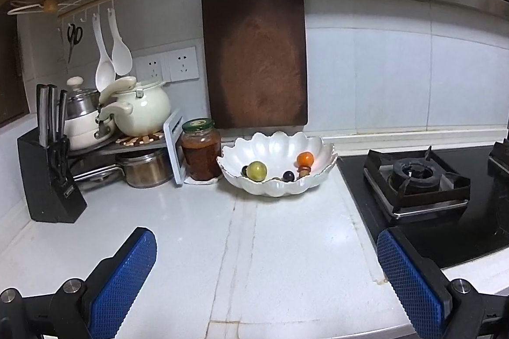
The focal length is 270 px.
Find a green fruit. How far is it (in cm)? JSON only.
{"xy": [257, 169], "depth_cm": 61.8}
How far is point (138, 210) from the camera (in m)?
0.562
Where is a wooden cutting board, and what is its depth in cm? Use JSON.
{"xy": [255, 57], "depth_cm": 66.8}
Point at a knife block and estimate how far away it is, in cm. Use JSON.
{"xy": [51, 179], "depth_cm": 46.0}
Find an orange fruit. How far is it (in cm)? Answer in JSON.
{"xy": [305, 158], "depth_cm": 66.7}
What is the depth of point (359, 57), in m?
0.686
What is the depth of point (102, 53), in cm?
58.6
